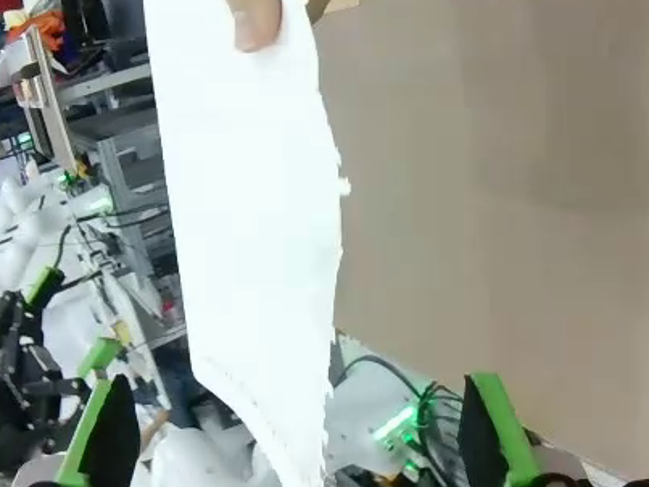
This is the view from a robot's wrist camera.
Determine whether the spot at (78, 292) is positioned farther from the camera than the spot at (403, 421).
yep

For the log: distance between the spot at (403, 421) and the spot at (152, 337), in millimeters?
1821 millimeters

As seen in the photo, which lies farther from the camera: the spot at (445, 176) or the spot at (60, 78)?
the spot at (60, 78)

